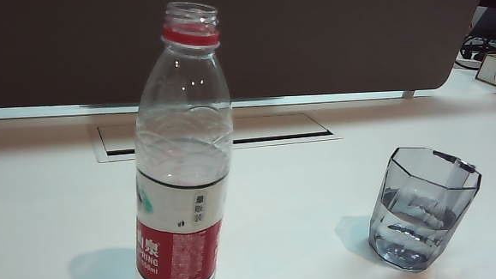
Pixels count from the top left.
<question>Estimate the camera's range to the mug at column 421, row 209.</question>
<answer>About 35.4 cm.</answer>
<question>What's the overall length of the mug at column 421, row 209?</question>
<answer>About 12.3 cm.</answer>
